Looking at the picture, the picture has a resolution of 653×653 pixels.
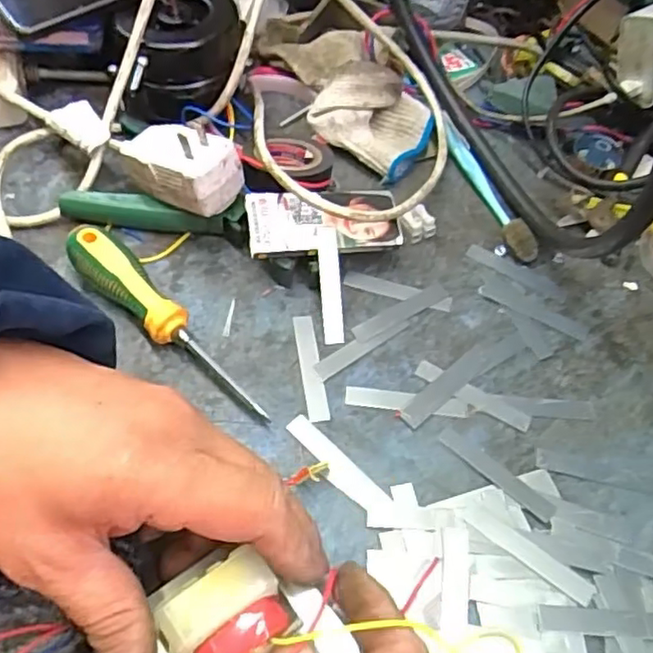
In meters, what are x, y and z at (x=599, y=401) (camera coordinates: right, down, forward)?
(0.151, 0.042, 0.366)

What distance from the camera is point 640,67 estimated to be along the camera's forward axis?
43.1 cm

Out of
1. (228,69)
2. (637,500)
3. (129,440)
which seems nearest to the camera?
(129,440)

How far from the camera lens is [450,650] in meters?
0.288

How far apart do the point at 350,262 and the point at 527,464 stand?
0.514 feet

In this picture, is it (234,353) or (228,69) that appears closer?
(234,353)

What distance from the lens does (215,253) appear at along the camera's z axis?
1.337ft

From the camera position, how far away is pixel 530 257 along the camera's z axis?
41.4 centimetres

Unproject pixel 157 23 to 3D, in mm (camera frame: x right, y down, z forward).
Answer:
(-109, -195, 426)

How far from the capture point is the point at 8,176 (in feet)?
1.408

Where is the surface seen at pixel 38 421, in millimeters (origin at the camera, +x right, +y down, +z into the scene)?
(-96, 32, 221)

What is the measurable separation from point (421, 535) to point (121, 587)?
0.473ft

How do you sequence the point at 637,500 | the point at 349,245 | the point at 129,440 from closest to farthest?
the point at 129,440 < the point at 637,500 < the point at 349,245

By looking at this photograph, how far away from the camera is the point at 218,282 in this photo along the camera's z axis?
39.5 cm

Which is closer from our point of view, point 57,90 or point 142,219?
point 142,219

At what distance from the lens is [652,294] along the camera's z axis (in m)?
0.410

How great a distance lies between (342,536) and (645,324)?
0.744 feet

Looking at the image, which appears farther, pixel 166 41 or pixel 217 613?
pixel 166 41

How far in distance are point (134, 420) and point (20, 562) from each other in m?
0.059

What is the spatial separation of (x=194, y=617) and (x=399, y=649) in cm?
7.3

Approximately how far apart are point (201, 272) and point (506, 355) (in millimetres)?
186

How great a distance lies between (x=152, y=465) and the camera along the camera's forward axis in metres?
0.216

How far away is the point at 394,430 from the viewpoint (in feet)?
1.140
